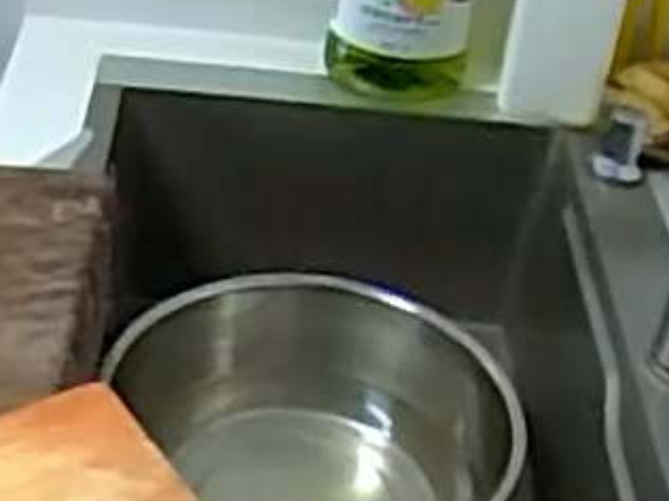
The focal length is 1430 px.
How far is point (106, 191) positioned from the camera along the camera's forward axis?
98.9 cm

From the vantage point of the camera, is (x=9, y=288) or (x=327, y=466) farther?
(x=327, y=466)

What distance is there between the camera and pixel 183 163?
114.9cm

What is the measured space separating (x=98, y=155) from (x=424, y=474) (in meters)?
0.350

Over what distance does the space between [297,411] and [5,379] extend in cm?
29.2

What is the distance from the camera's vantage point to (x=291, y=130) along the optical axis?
1.142 m

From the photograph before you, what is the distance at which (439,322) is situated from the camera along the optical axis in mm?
1055

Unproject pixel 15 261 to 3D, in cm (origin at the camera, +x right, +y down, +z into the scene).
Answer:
(-20.0, 0.6, 91.3)

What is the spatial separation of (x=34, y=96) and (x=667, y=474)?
633 millimetres

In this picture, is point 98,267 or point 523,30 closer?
point 98,267

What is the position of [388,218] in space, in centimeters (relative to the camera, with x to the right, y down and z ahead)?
(4.4, -2.6, 117.0)

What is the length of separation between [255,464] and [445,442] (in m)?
0.142

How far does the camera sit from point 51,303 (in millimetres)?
879

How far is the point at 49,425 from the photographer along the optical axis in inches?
29.67

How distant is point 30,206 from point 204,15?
0.282m

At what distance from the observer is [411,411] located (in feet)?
3.495

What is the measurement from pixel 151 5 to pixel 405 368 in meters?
0.365

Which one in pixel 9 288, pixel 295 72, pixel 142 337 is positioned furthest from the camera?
pixel 295 72

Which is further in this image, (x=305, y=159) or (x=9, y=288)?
(x=305, y=159)

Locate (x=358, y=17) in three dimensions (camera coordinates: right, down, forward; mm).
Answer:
(19, -183, 1117)

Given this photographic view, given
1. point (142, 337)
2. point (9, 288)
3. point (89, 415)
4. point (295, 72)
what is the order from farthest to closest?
point (295, 72) → point (142, 337) → point (9, 288) → point (89, 415)

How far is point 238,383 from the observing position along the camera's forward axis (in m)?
1.076

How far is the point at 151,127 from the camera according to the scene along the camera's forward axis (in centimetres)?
112.6
